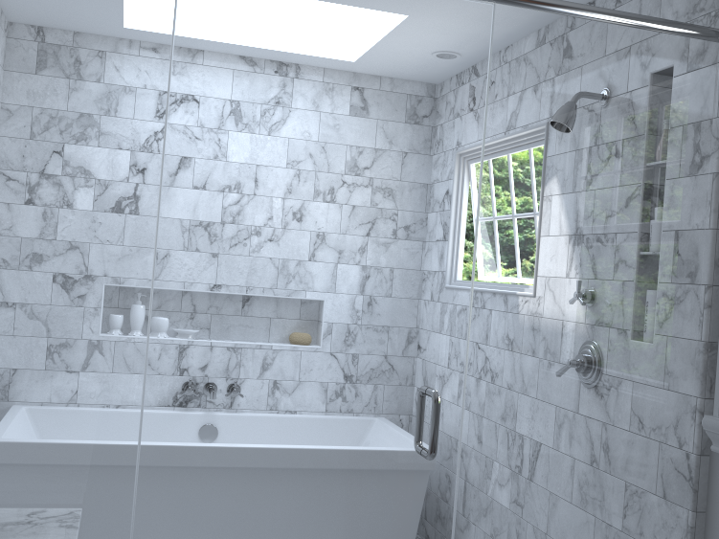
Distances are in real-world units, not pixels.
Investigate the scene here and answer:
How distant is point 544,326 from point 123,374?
2.88 metres

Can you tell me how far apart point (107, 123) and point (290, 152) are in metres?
1.45

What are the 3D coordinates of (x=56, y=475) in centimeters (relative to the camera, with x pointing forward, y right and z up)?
(495, -176, -119)

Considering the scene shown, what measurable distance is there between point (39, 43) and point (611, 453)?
5.34 meters

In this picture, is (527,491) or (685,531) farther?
(527,491)

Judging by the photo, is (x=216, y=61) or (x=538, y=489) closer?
(x=538, y=489)

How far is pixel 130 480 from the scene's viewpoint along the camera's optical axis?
4.95 metres

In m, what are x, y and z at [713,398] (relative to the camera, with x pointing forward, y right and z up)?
(2.43, 1.02, -0.37)

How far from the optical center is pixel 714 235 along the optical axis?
243 cm

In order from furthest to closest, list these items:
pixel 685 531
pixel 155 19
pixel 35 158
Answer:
pixel 155 19 > pixel 35 158 > pixel 685 531

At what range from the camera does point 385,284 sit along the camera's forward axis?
6609mm

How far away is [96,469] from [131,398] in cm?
92

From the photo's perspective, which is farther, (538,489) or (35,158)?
(35,158)

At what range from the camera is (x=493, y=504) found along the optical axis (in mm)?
5298

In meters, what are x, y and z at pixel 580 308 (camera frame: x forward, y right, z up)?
(5.54, 1.44, -0.26)

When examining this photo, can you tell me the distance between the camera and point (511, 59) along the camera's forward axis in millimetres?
6921

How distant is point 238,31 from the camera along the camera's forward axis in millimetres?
7037

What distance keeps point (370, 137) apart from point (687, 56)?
2.54 metres

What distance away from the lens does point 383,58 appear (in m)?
7.12

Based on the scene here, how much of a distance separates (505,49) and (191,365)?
142 inches

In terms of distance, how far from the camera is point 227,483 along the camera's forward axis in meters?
5.01

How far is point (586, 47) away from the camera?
656 centimetres

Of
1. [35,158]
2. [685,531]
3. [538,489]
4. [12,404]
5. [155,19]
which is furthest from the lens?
[155,19]
